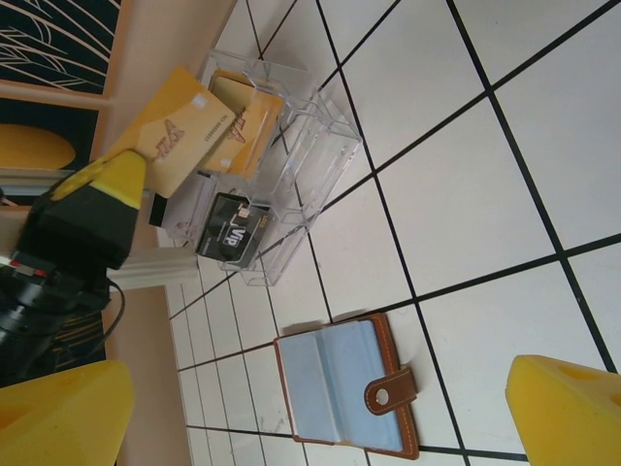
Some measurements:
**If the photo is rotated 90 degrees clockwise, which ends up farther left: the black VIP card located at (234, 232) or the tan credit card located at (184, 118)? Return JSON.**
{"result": "the black VIP card"}

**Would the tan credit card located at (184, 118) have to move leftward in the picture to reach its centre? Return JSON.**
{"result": "no"}

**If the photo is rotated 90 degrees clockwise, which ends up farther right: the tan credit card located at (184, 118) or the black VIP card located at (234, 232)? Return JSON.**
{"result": "the tan credit card"}

